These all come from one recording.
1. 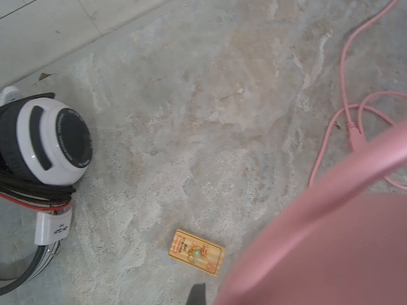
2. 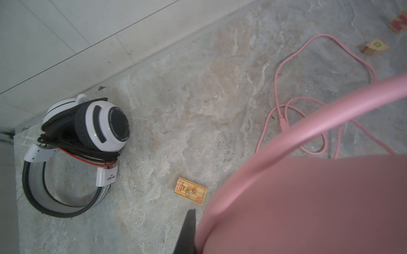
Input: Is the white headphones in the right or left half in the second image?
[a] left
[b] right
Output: a
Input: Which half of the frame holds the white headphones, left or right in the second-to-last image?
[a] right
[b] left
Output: b
